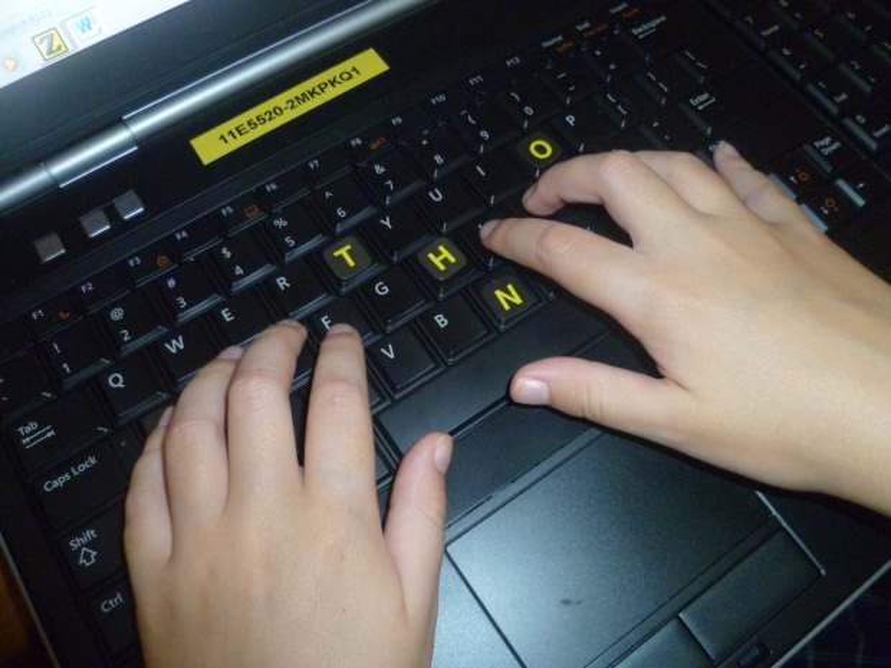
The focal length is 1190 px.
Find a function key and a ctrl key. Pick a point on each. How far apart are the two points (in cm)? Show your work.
Function key: at (148, 263), depth ~ 36.4 cm
Ctrl key: at (117, 617), depth ~ 32.8 cm
Gap across the image ~ 10.0 cm
Depth gap = 36.4 - 32.8 = 3.6 cm
Distance = sqrt(gap across the image**2 + depth gap**2) = sqrt(10.0**2 + 3.6**2) = 10.6 cm
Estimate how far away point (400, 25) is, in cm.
40.3
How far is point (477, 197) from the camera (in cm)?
37.4
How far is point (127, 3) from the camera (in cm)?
35.4
